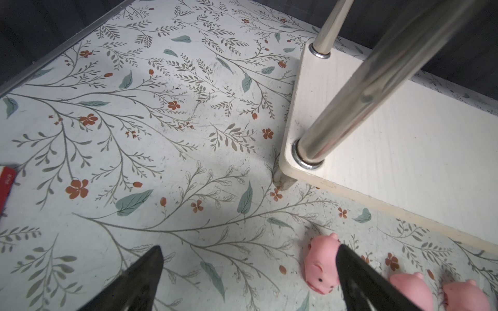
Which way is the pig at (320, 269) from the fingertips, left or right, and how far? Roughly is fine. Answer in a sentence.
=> My estimate is 63 millimetres right.
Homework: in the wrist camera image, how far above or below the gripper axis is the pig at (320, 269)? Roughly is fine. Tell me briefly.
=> About 64 millimetres down.
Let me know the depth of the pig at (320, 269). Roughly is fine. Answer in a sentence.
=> Its depth is about 153 millimetres.
